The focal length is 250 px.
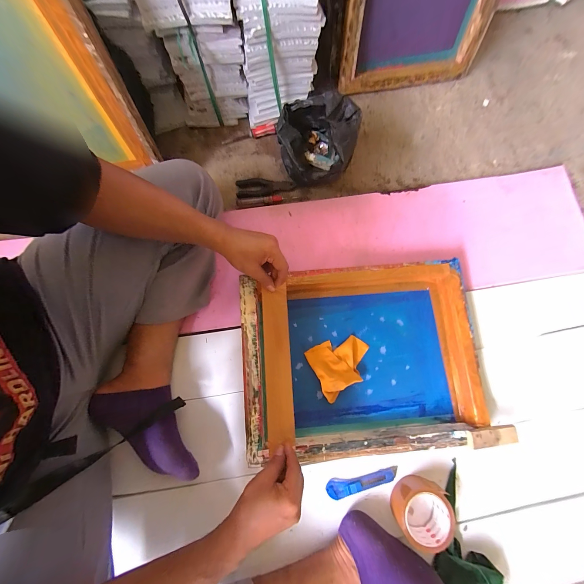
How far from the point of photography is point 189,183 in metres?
0.47

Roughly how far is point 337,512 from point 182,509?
0.29 m

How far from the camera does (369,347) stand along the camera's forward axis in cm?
53.6

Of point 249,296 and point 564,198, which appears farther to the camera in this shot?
point 564,198

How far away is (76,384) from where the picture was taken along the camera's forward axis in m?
0.41

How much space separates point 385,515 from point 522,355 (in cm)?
43.7

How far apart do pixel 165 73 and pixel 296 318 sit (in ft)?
2.12

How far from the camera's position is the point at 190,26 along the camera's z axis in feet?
1.43

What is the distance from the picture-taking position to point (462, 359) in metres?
0.50

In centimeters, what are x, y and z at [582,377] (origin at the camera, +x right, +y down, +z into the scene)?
(61.3, 18.1, 52.2)

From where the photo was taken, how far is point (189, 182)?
18.37 inches

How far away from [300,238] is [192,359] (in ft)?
1.17

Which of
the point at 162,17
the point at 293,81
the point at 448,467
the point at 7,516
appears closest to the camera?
the point at 7,516

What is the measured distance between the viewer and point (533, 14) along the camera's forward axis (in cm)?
67.4

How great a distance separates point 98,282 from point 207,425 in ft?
1.11

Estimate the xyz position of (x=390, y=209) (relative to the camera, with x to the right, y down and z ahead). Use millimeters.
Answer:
(235, -199, 594)

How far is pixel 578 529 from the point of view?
0.46 m

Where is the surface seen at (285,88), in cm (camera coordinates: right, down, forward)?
(-1.6, -48.5, 59.1)

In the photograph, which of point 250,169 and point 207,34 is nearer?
point 207,34

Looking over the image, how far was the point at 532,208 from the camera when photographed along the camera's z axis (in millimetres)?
580

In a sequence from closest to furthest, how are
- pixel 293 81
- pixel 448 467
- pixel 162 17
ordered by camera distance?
1. pixel 162 17
2. pixel 448 467
3. pixel 293 81

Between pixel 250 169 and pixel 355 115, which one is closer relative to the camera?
pixel 355 115

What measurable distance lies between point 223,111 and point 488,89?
69.5 centimetres
